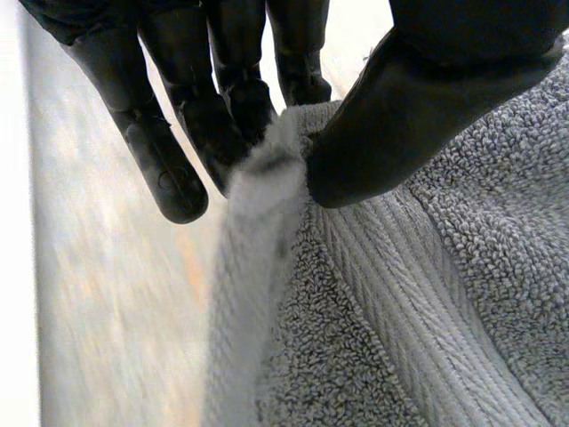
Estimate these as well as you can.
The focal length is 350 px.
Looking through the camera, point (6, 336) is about 44.6 cm away.
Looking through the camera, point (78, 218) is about 53.2 cm away.
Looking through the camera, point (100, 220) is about 52.9 cm away.
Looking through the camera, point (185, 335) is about 46.1 cm away.
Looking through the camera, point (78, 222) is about 52.8 cm away.
